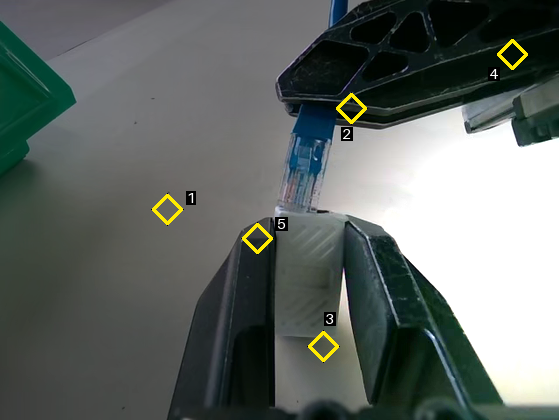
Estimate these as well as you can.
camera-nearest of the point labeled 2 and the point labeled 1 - The point labeled 2
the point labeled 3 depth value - 10 cm
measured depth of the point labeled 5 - 8 cm
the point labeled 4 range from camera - 7 cm
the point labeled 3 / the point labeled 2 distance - 7 cm
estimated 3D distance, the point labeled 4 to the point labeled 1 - 12 cm
